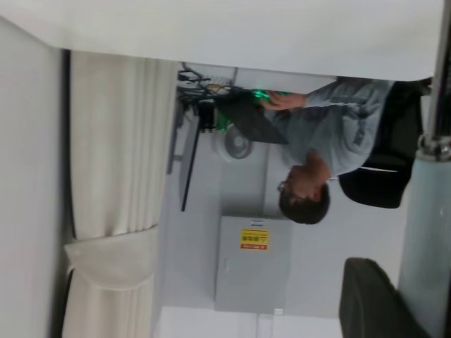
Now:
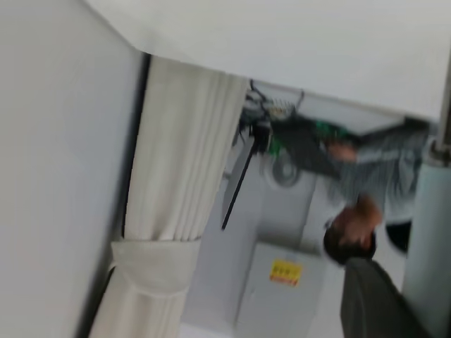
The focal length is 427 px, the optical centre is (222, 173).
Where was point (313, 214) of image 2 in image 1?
[270, 180]
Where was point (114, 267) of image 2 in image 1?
[72, 270]
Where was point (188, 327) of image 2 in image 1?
[168, 310]
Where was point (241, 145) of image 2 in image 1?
[187, 125]
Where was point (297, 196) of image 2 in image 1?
[252, 165]
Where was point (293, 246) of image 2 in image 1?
[257, 213]
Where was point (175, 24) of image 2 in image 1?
[82, 17]
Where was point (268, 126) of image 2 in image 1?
[212, 102]
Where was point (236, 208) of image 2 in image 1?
[195, 186]
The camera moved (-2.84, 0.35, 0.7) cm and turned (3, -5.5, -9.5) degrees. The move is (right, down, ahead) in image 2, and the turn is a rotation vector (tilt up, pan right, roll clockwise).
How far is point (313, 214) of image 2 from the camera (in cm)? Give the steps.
Match in image 1: (270, 180)
Lens distortion: small
With the camera's turn undone = (270, 180) rotated by (-3, 5.5, 9.5) degrees = (308, 214)
Disparity in x = 308 - 313 = -5 px, too small to triangulate
Depth: about 340.0 cm
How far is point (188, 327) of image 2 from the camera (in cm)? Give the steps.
Match in image 1: (168, 310)
Lens distortion: small
With the camera's turn undone = (168, 310) rotated by (-3, 5.5, 9.5) degrees = (185, 326)
Disparity in x = 185 - 188 = -3 px, too small to triangulate
Depth: about 354.0 cm
